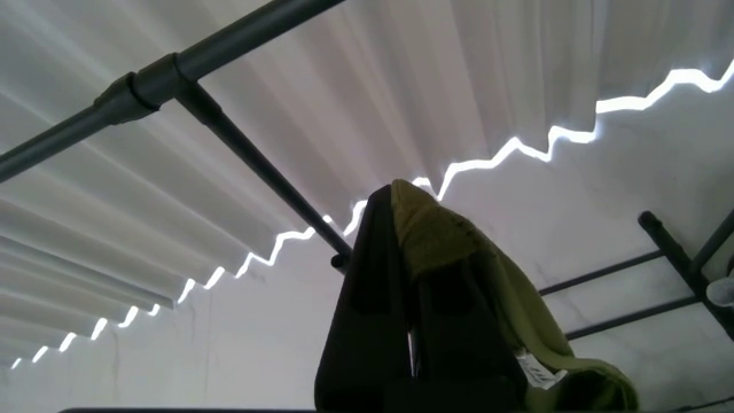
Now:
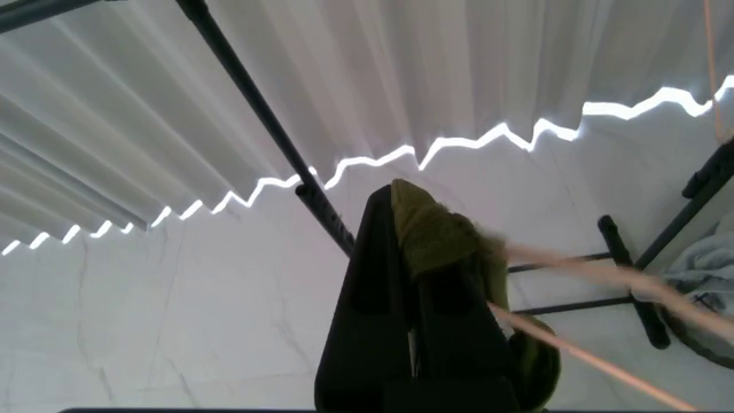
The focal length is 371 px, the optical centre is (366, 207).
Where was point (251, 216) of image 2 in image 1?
[275, 274]
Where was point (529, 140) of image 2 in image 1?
[545, 150]
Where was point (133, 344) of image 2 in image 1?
out of view
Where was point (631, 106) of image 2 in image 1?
[644, 96]
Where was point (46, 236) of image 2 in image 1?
[74, 336]
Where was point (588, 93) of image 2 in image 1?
[599, 92]
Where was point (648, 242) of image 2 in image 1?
[705, 233]
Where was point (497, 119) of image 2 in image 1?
[507, 135]
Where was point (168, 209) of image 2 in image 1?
[191, 281]
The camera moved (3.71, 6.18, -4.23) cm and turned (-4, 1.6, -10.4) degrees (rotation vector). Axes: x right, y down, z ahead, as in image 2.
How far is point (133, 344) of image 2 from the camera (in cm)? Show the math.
Match in image 1: out of view, so can't triangulate
Depth by eye ≈ 145.3 cm
